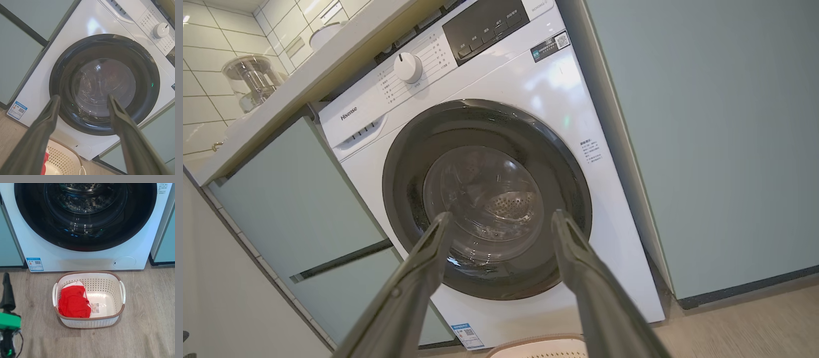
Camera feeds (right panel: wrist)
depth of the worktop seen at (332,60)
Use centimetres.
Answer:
49.8 centimetres
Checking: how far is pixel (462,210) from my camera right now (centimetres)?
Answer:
61.9 centimetres
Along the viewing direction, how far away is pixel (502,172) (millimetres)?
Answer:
548 millimetres
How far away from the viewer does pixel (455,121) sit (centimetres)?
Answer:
47.7 centimetres
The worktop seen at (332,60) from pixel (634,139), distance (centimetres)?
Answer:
63.1 centimetres
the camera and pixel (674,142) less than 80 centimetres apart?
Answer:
yes
